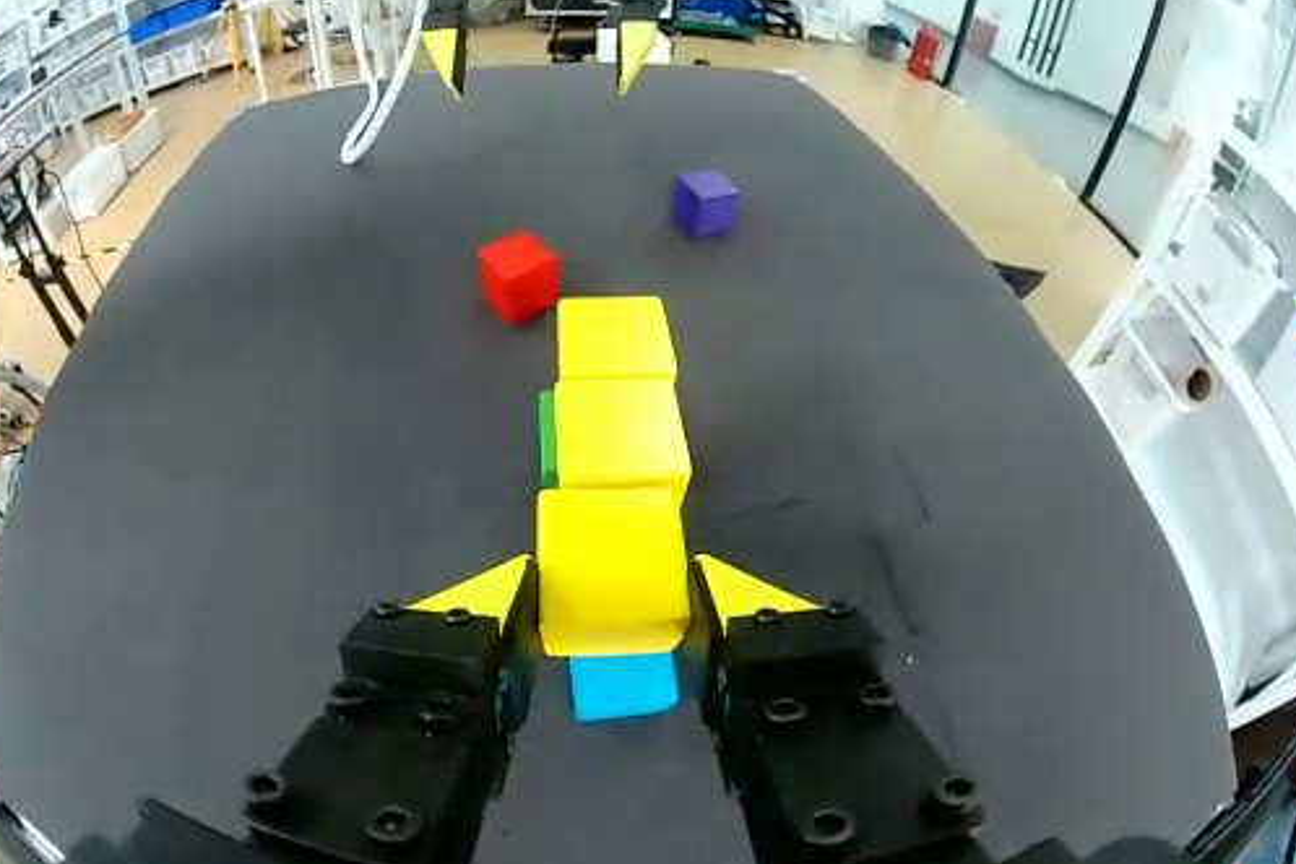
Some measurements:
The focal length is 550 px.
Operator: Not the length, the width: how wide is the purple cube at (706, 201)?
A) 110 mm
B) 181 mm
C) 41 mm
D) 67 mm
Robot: C) 41 mm
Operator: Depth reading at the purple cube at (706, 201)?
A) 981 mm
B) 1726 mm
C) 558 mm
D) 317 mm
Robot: D) 317 mm
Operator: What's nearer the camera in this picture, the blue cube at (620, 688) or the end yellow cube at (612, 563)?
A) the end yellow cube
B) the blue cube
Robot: A) the end yellow cube
